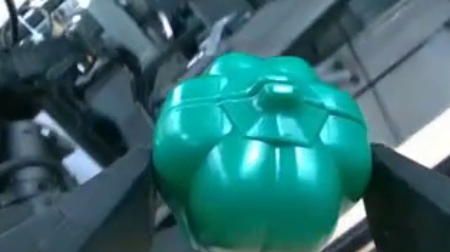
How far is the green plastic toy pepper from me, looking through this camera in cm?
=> The green plastic toy pepper sits about 9.1 cm away.
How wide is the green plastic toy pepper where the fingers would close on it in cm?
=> About 4.4 cm, judging by the image.
